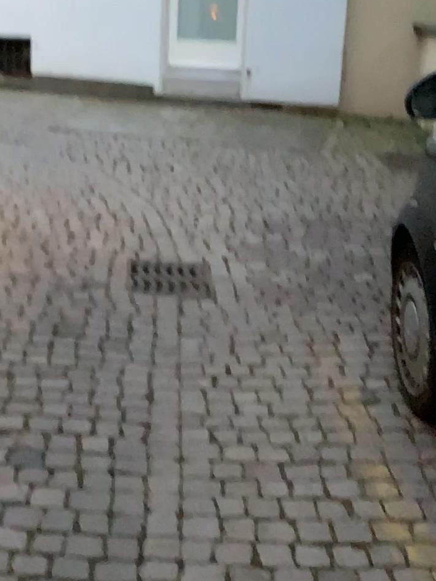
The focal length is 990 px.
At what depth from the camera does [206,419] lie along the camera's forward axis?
3061 millimetres

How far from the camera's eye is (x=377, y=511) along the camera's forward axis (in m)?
2.60

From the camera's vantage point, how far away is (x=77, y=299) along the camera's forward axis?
3.95m

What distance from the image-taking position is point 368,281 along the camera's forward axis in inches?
173

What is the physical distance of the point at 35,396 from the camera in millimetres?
3098

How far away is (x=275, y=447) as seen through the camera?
2.92 meters

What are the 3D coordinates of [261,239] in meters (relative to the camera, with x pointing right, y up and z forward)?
(0.22, 0.25, 4.94)

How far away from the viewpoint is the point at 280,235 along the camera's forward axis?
5037 mm

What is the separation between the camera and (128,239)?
479cm

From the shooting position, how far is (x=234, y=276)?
4.37 m

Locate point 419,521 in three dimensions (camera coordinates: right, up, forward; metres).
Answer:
(0.49, -0.56, 2.57)
